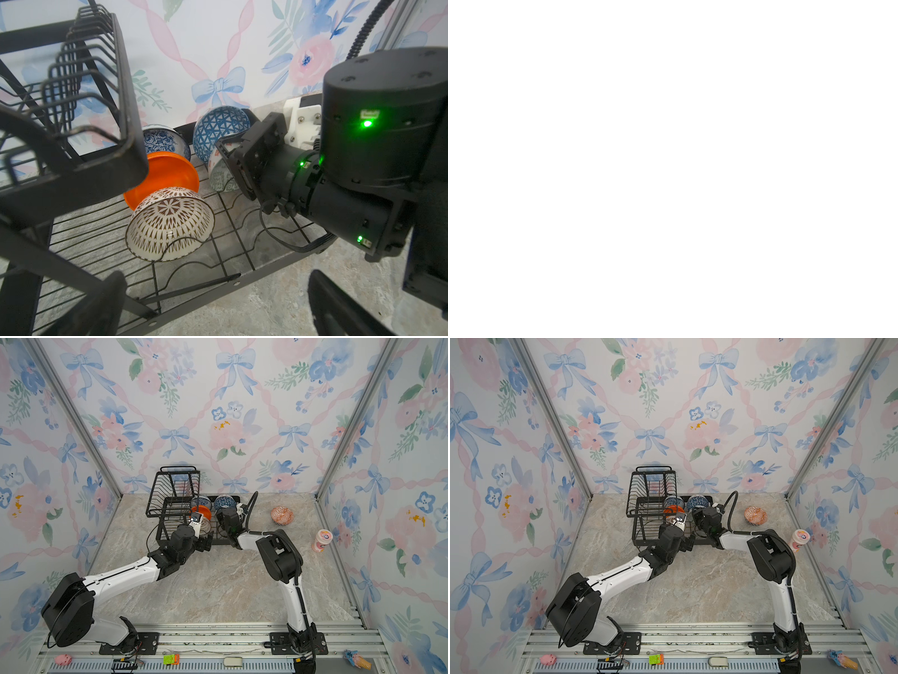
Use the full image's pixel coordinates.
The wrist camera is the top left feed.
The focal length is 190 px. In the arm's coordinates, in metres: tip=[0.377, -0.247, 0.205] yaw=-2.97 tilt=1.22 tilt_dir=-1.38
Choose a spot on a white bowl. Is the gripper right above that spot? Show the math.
White bowl: pixel (170, 224)
Spot straight below the gripper: (226, 329)
Error right in the image: about -0.081 m
Error up in the image: about 0.120 m
Image right, in the arm's axes = (cos(yaw), sin(yaw)) = (cos(-2.97), sin(-2.97)) = (-0.985, -0.171)
Image up, in the arm's axes = (-sin(yaw), cos(yaw)) = (0.171, -0.985)
Move = error right * image right + error up * image up = -0.081 * (-0.985, -0.171) + 0.120 * (0.171, -0.985) = (0.100, -0.104) m
New position = tip + move = (0.377, -0.247) + (0.100, -0.104) = (0.477, -0.351) m
Length of the move = sqrt(0.100^2 + (-0.104)^2) = 0.144 m
Lined up (within 0.02 m)? 0.144 >= 0.02, so no
